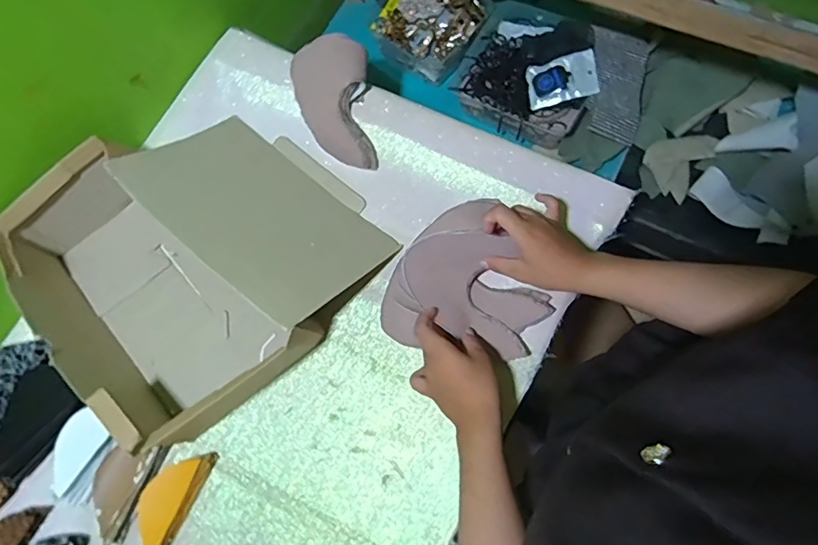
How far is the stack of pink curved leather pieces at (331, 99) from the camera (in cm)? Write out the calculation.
Edges: (333, 33), (347, 165)
Actual size ≈ 17.7 cm
Size in the image = √((347 − 333)² + (165 − 33)²) = 133 px
Focal length ≈ 520 px
Distance from the camera = focal length × actual size / size in the image = 520 × 17.7 / 133 = 69.2 cm
